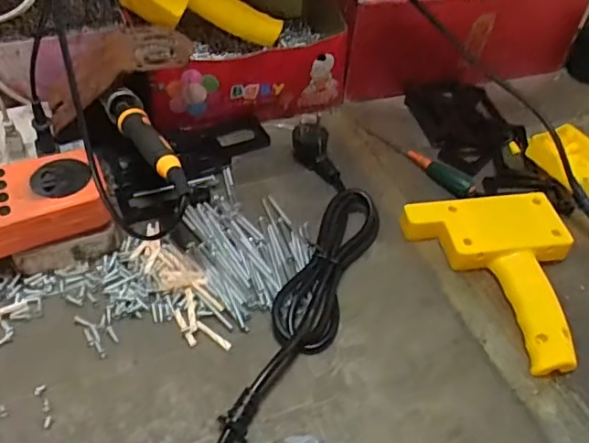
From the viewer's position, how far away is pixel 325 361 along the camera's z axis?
1.255 ft

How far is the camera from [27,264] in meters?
0.40

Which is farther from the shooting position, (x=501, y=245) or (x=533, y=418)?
(x=501, y=245)

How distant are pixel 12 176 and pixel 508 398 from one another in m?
0.38

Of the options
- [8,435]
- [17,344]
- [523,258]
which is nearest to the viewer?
[8,435]

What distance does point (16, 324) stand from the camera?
387 millimetres

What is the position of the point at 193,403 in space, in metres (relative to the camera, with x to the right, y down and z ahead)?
(-0.066, 0.118, 0.356)

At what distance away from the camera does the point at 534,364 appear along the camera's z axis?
0.39 m

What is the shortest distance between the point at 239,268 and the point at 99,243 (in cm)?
10.8

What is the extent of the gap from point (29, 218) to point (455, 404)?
0.31 m

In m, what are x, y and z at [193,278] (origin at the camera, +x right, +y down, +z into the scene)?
(-0.076, 0.043, 0.413)

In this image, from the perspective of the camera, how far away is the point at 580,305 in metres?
0.43

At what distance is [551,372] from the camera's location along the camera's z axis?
38.8 centimetres

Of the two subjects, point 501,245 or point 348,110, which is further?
point 348,110

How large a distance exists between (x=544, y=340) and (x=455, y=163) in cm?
20.8

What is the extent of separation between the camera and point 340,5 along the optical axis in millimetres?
553

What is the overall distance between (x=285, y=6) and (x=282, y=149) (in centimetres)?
20.0

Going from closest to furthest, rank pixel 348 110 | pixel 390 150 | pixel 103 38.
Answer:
pixel 103 38 → pixel 390 150 → pixel 348 110

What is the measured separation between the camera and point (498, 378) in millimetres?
380

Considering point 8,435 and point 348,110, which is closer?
point 8,435

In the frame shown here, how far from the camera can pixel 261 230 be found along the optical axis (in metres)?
0.46

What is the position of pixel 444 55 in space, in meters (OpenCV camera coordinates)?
(0.155, -0.171, 0.562)

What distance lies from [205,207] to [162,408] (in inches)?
6.99
